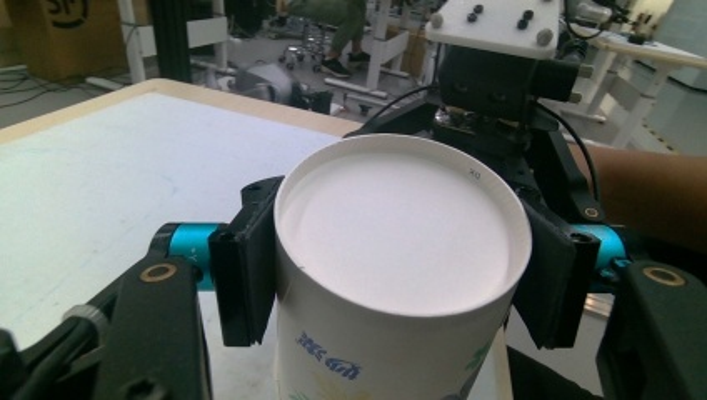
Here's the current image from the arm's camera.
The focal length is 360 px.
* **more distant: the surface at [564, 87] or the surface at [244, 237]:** The surface at [564, 87]
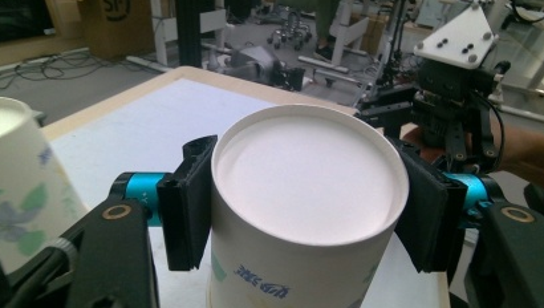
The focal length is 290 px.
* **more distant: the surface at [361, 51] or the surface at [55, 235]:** The surface at [361, 51]
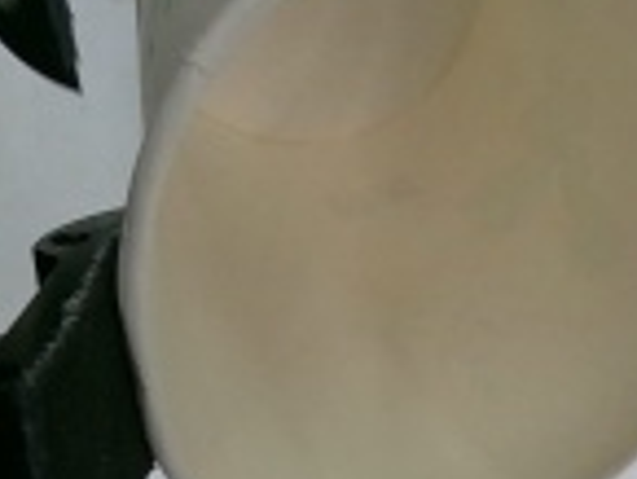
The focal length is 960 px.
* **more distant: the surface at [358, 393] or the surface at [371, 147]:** The surface at [371, 147]
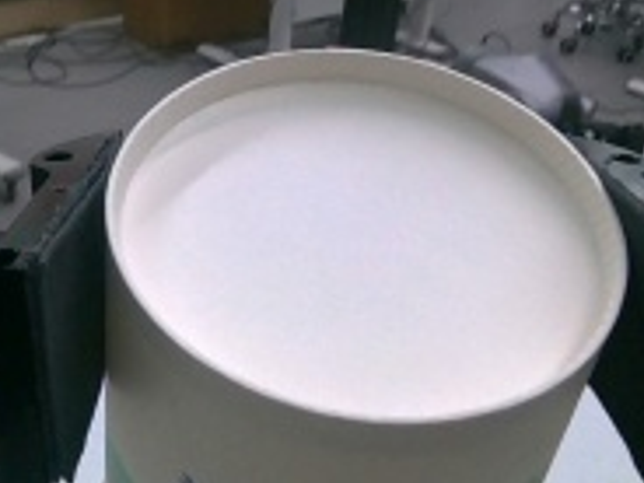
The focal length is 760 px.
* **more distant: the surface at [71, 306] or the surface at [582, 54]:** The surface at [582, 54]
